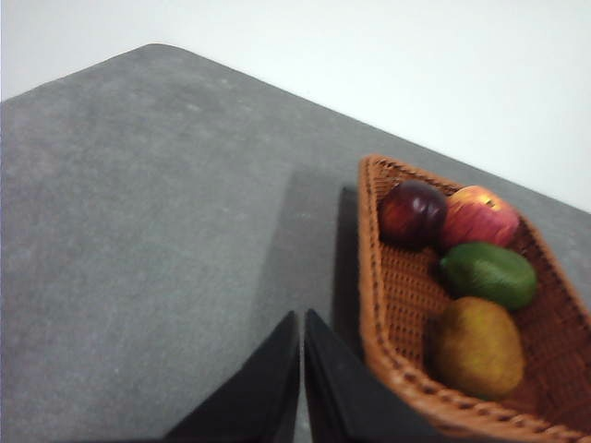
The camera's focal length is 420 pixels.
Q1. Which is nearer to the fingers' tips: the red apple at column 478, row 216 or the wifruit at column 478, row 345? Return JSON.
A1. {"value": "wifruit"}

Q2. In the approach direction, what's the distance between the fingertips and the dark purple fruit at column 411, row 212 (millimeters)? Return JSON.
A2. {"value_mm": 248}

Q3. How far must I translate sideways so my jaws align with the green fruit at column 489, row 274 (millimeters)? Return JSON. Use signs: + is right.
A3. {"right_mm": 152}

Q4. What lateral offset do the fingertips have to make up to be aligned with the dark purple fruit at column 411, row 212 (millimeters)? Return JSON. Count right as positive.
A4. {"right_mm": 96}

Q5. If the hand keeps moving straight where it points, how far until the fingertips are level with the green fruit at column 489, row 274 (millimeters)? Return JSON.
A5. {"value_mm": 203}

